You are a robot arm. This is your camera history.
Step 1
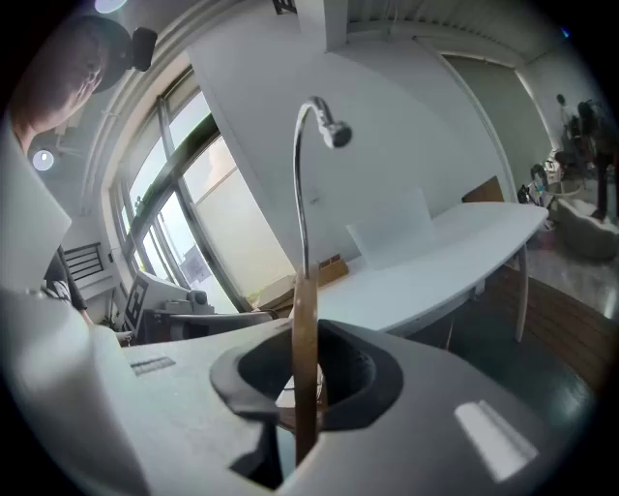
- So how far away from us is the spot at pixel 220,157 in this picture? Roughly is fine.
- 4ft
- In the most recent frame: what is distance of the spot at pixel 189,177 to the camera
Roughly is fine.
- 5ft
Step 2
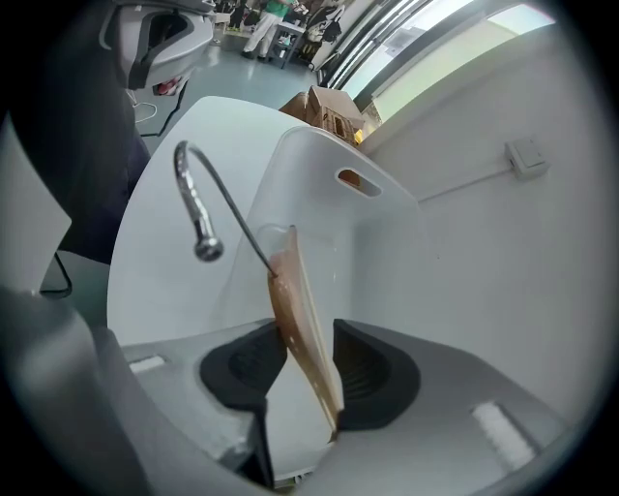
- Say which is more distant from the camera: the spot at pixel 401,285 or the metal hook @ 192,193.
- the spot at pixel 401,285
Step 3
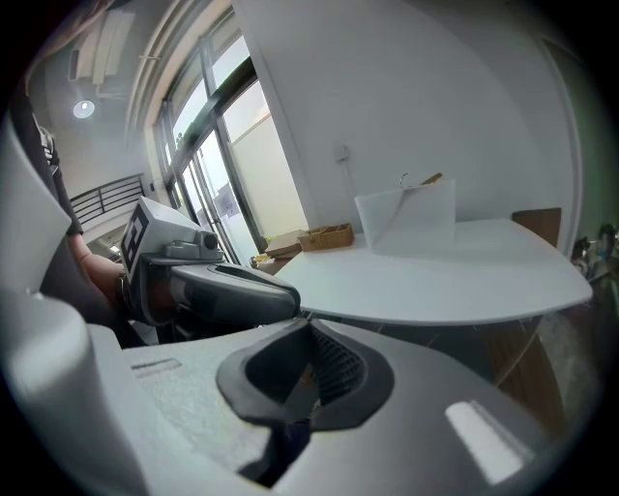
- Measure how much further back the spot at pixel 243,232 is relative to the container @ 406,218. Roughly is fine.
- 5ft
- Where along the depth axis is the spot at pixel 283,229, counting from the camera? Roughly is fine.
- 5ft
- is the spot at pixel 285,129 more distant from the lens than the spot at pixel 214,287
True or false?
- true
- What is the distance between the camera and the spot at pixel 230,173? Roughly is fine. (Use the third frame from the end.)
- 4ft
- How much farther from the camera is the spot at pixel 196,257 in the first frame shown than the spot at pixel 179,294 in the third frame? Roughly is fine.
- 5ft
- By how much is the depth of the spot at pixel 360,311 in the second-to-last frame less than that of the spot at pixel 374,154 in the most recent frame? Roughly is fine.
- 1ft
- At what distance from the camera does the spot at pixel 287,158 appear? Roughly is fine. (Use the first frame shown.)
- 3ft
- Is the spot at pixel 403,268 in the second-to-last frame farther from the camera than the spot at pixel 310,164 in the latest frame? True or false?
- false
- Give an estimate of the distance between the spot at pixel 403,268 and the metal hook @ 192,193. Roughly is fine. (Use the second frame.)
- 2ft
